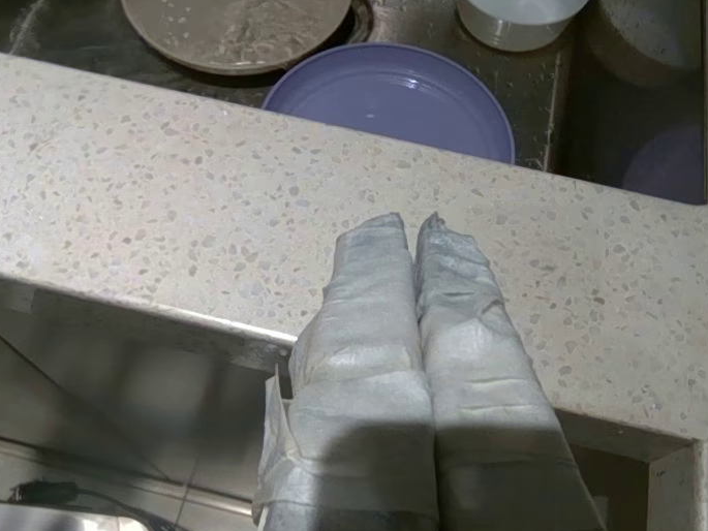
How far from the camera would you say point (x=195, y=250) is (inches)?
9.8
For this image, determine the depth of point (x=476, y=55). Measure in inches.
23.4
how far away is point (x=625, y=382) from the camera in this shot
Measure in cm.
23.7
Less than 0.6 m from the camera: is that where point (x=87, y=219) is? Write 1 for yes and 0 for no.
1
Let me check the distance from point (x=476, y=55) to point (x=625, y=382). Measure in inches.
16.7
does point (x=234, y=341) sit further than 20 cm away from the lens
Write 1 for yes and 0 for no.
1
